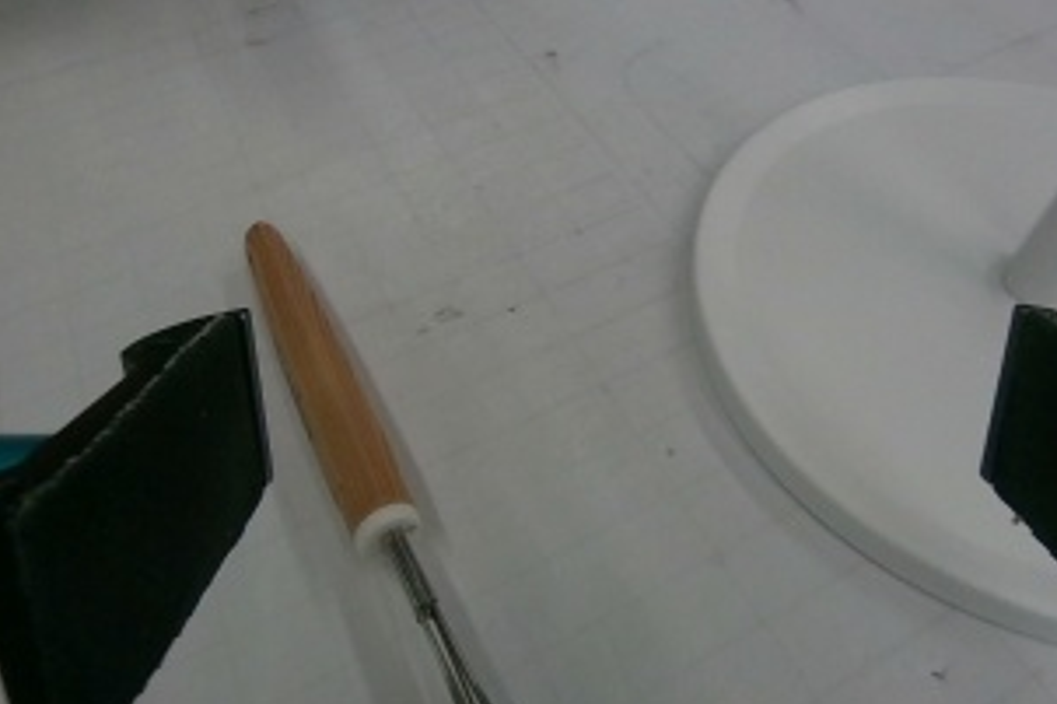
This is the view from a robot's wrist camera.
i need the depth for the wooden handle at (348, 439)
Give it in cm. About 19.5 centimetres from the camera.
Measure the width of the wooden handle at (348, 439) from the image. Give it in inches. Around 0.7 inches across.
